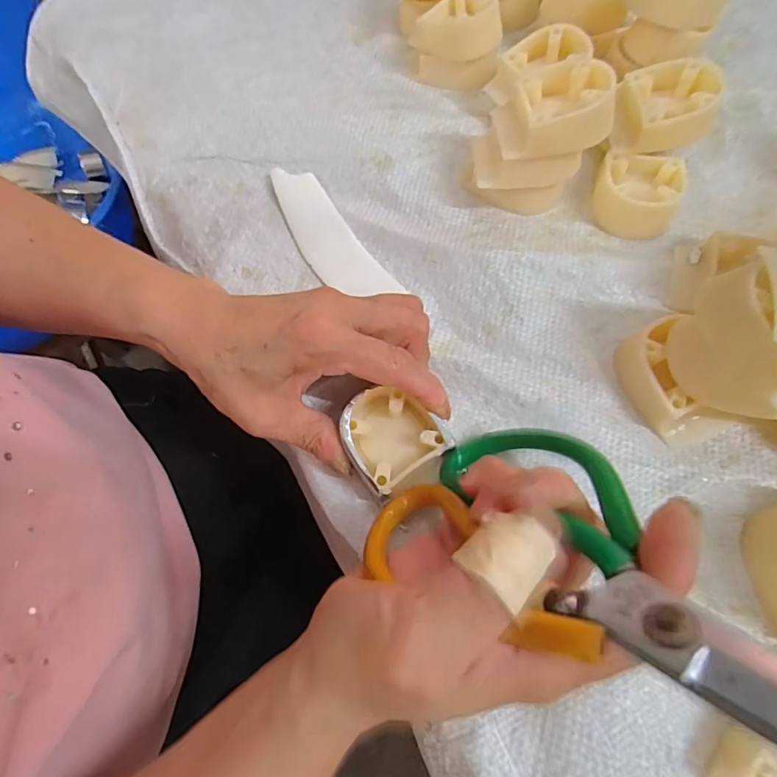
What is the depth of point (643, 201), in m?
0.265
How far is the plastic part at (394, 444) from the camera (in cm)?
22.5
